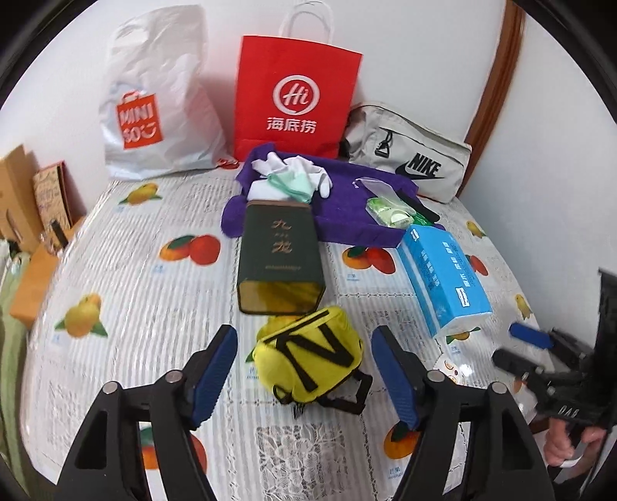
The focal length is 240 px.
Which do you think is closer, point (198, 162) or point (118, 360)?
point (118, 360)

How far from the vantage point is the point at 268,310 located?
242 mm

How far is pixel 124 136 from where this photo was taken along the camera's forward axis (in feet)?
0.89

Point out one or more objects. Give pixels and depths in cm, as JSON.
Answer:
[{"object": "red paper bag", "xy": [293, 104], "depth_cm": 37.6}, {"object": "white plastic bag", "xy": [154, 108], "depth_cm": 24.9}, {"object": "purple towel", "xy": [339, 193], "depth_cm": 42.9}, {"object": "dark green box", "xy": [278, 254], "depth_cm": 22.0}, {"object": "grey Nike bag", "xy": [409, 154], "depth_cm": 44.8}, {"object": "yellow pouch", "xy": [309, 358], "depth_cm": 20.4}]

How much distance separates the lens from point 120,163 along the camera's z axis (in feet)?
1.04

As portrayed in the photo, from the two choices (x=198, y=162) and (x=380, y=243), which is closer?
(x=380, y=243)

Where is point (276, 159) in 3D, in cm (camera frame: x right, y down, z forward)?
(-4.9, -18.9, 38.1)

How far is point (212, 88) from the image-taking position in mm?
391

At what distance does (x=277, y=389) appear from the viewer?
0.18 meters

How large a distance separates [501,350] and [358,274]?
20.5cm

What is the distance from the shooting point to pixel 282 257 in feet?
0.72

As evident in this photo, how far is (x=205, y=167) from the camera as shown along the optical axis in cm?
39.8

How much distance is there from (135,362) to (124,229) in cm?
21.3

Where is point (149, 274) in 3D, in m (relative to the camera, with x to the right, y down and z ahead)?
(-0.191, 0.008, 0.245)

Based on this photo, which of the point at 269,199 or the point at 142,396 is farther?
the point at 269,199

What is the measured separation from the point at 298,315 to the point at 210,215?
0.662 feet

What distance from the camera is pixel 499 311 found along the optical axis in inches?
12.60

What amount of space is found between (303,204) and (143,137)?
0.30 meters
